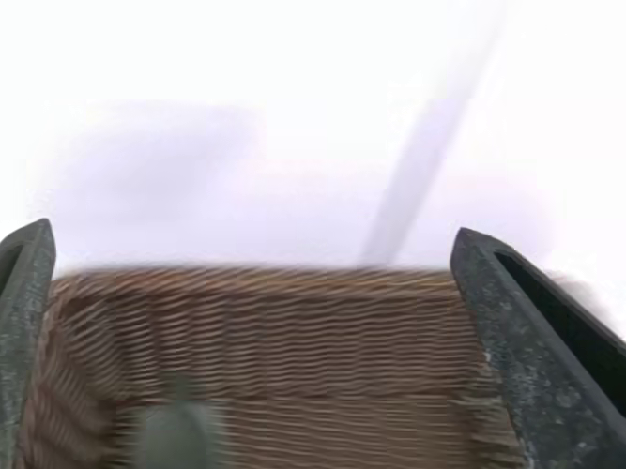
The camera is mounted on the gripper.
1. The spot at [155, 221] — depth (inches)?
Roughly 12.1in.
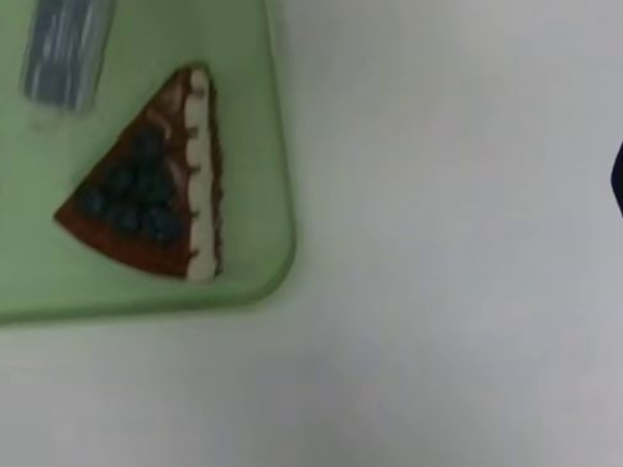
2. The spot at [81, 108] — depth (inches)?
Roughly 15.0in.
